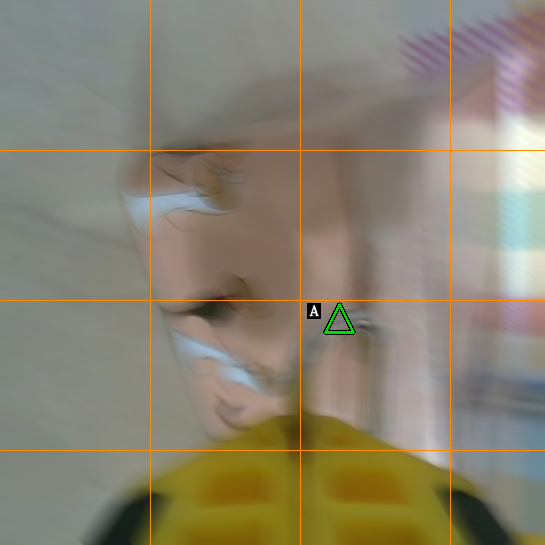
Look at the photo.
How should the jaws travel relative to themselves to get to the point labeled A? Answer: Go 0.8cm to the right, 2.7cm up and 0.6cm forward.
